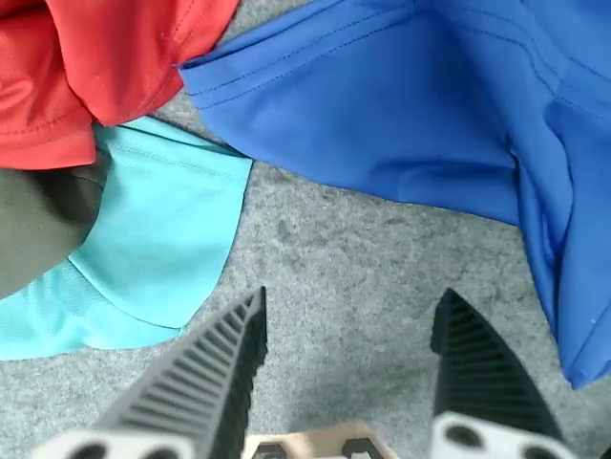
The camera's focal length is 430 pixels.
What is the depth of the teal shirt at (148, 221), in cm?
22.3
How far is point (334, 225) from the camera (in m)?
0.230
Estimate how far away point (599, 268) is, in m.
0.191
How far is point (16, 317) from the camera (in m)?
0.219
